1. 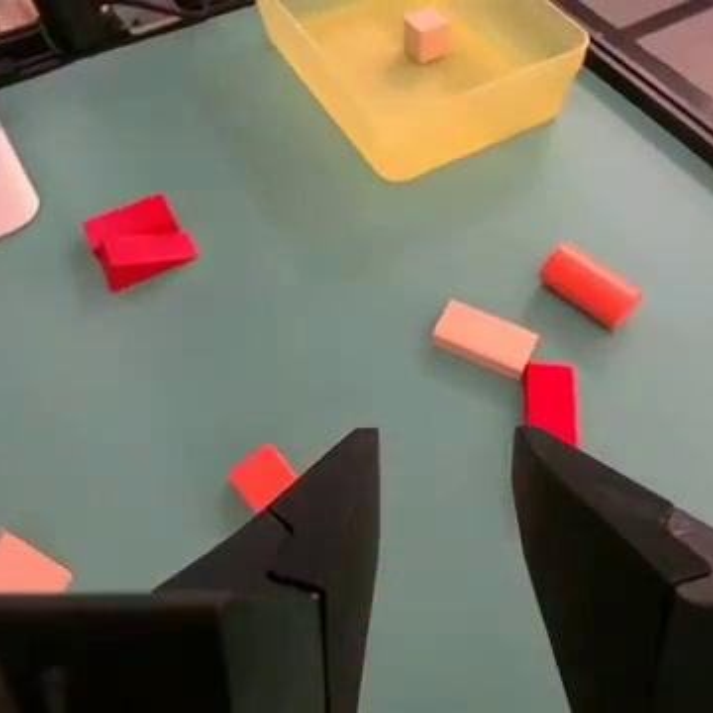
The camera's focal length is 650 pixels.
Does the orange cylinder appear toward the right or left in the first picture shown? Right.
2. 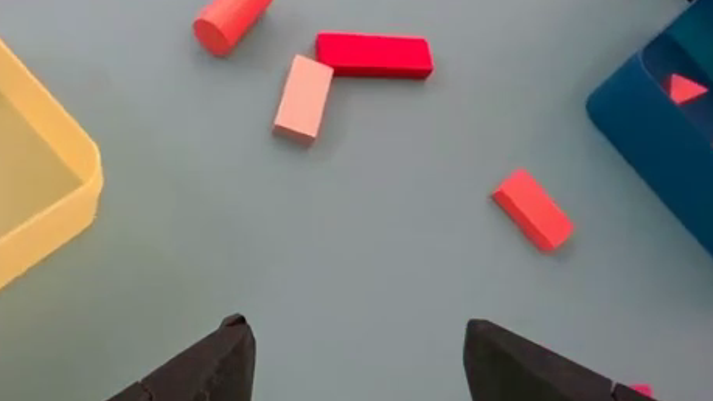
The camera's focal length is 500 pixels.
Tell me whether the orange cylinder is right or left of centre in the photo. Left.
